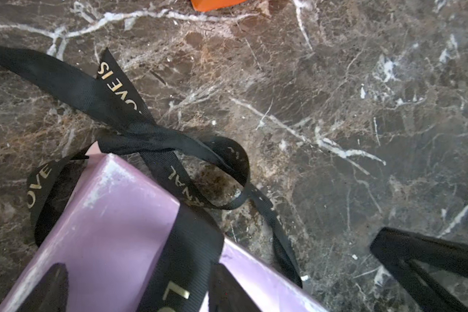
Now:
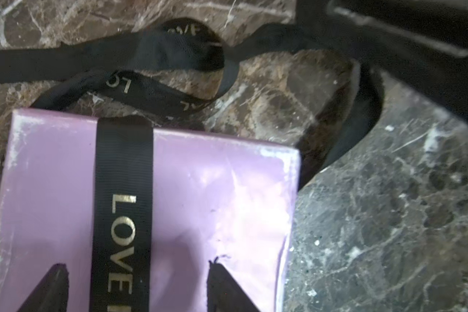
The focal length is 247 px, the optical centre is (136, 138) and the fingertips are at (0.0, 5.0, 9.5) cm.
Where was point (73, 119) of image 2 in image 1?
[160, 191]
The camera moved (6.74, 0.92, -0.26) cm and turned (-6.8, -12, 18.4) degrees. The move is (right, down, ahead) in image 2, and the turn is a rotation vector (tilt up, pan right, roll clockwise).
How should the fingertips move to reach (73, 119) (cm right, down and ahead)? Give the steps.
In image 1: (160, 191)
Lens distortion: small
Corrected for the turn = (160, 191) rotated by (6.8, 12, -18.4) degrees = (224, 144)
Shift in x = 224 − 73 = 151 px
Pixels from centre = 224 − 136 = 88 px
Depth = (focal length × move right − pixels from centre × move ahead) ÷ shift = (247 × 6.74 − 88 × (-0.26)) ÷ 151 = (1664.78 − (-22.88)) ÷ 151 = 1687.66 ÷ 151 = 11.2 cm
Right of the camera = (x − centre x) × depth ÷ focal length = (73 − 136) × 11.2 ÷ 247 = -2.9 cm
Down from the camera = (y − centre y) × depth ÷ focal length = (119 − 138) × 11.2 ÷ 247 = -0.9 cm
From the fingertips = (right, down, depth) − fingertips = (-2.9, -0.9, 11.2) − (0.0, 5.0, 9.5) = (-2.9, -5.9, 1.7) cm
Between the fingers? no
